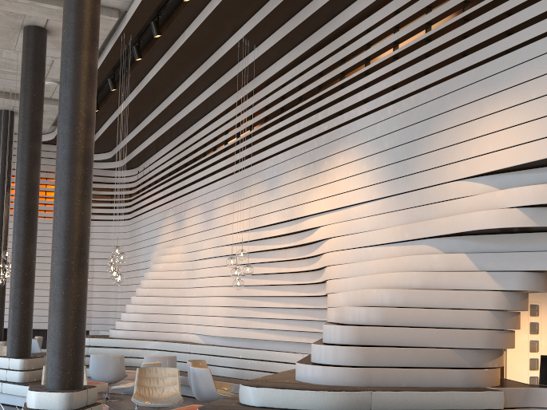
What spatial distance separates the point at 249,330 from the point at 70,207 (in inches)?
219

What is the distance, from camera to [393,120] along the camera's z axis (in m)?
8.09

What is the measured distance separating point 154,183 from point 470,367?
40.5ft

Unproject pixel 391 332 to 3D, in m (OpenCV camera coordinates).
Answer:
(1.07, 1.16, 6.37)

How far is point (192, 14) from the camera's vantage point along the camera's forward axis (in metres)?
10.8

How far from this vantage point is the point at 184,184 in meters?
14.8

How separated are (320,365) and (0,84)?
445 inches

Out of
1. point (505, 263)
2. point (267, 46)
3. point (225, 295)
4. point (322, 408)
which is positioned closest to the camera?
point (322, 408)

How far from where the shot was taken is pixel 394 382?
6.15 metres

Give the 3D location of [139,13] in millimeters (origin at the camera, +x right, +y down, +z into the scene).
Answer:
(-2013, -2860, 10758)

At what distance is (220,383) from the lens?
35.5 feet

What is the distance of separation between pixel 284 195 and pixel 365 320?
4054mm

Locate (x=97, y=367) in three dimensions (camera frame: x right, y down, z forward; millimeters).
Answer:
(-2877, 2655, 11244)

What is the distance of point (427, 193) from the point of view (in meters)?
7.40

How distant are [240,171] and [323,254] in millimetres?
3265

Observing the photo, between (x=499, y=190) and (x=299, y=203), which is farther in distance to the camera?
(x=299, y=203)

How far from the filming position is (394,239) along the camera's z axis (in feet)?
25.4

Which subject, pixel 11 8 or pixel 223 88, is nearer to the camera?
pixel 11 8

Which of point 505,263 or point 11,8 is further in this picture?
point 11,8

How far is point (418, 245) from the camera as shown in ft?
24.2

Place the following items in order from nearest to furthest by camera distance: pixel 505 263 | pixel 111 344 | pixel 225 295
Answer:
pixel 505 263
pixel 225 295
pixel 111 344

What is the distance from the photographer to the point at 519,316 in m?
6.71

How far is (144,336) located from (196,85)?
16.8ft
